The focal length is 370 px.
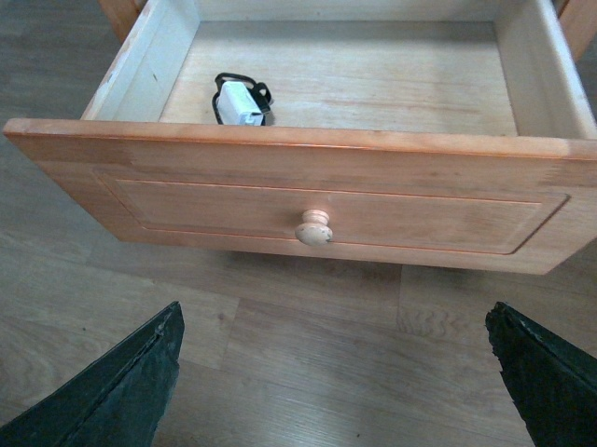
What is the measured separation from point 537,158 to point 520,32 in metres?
0.215

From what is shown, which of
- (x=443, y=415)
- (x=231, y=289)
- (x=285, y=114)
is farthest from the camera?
(x=231, y=289)

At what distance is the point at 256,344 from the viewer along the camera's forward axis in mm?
543

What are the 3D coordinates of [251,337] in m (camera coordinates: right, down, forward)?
(-0.071, 0.163, 0.549)

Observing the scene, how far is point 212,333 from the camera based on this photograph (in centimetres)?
55.7

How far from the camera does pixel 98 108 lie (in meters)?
0.271

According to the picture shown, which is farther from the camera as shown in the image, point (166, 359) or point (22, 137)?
point (22, 137)

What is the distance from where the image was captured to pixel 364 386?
504 millimetres

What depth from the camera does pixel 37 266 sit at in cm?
64.1

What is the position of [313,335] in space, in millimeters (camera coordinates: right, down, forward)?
(21, 158, 542)

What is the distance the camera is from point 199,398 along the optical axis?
515 millimetres

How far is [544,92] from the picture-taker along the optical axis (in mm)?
281

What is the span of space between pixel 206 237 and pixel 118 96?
132mm

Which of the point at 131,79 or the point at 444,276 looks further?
the point at 444,276

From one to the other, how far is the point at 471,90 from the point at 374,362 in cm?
36.5

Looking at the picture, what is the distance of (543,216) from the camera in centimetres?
22.6

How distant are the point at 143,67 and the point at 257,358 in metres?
0.399

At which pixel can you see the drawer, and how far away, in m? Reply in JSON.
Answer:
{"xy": [308, 200], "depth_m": 0.240}
